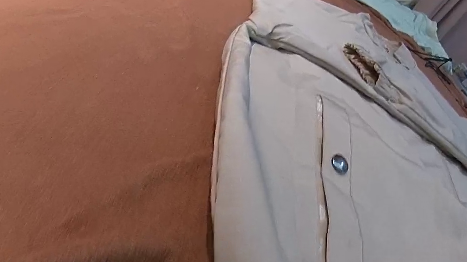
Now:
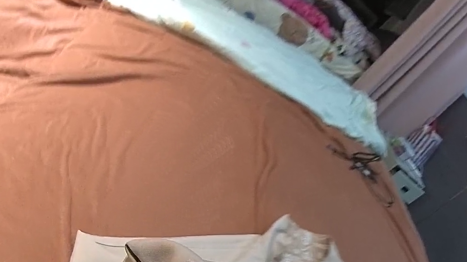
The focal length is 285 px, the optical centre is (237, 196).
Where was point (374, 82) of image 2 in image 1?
[431, 7]
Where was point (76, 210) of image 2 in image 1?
[189, 4]
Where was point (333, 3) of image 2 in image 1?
out of view
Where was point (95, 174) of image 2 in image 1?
out of view
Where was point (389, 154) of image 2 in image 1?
[452, 78]
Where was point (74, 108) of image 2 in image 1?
out of view
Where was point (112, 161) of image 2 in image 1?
out of view
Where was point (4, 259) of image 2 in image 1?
[108, 19]
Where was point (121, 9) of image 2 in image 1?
out of view
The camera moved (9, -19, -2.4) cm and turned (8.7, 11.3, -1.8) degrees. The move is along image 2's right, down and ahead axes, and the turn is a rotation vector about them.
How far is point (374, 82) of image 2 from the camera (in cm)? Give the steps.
Match in image 1: (431, 7)
Lens distortion: too large to triangulate
Estimated depth ≈ 145.5 cm
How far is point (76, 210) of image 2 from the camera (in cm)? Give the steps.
Match in image 1: (189, 4)
Lens distortion: too large to triangulate
Estimated depth ≈ 29.6 cm
